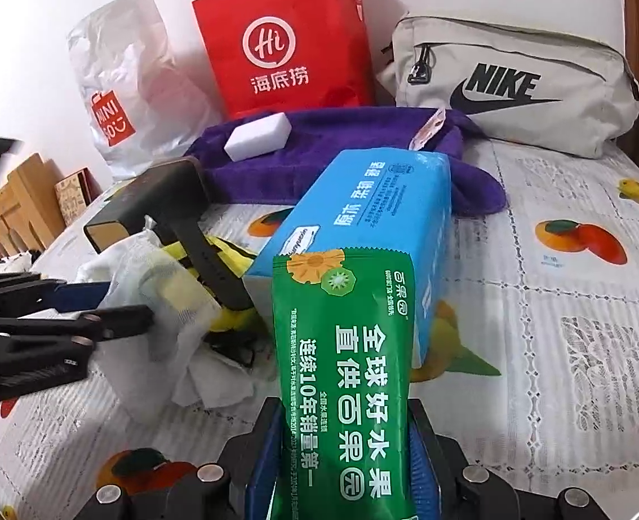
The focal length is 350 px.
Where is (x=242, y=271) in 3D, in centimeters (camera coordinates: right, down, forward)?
(-5.2, 0.7, 23.3)

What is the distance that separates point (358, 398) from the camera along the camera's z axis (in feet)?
0.332

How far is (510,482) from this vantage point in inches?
4.28

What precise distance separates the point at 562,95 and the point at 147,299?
1.558ft

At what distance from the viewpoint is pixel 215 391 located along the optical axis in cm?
17.3

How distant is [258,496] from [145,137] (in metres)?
0.577

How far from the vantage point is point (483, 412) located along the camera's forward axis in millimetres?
139

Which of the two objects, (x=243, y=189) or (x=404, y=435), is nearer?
(x=404, y=435)

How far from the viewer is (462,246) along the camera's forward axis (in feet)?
0.776

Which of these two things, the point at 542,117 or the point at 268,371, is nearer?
the point at 268,371

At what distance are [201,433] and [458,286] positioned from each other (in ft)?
0.582

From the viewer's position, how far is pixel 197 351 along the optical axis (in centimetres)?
18.1

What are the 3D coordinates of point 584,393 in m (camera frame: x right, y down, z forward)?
(0.136, 0.063, 0.129)

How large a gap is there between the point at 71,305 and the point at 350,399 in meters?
0.187

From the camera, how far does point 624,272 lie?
0.185m

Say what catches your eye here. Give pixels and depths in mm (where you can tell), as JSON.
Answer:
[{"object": "mesh bag", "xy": [167, 297]}, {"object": "blue tissue pack", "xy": [370, 218], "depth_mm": 179}, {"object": "Miniso plastic bag", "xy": [122, 94], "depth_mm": 442}, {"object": "Nike pouch", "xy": [517, 88], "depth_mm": 342}, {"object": "red paper bag", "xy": [285, 43], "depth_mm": 434}]

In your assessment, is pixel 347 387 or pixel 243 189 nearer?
pixel 347 387

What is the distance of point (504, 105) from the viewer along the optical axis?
361 mm
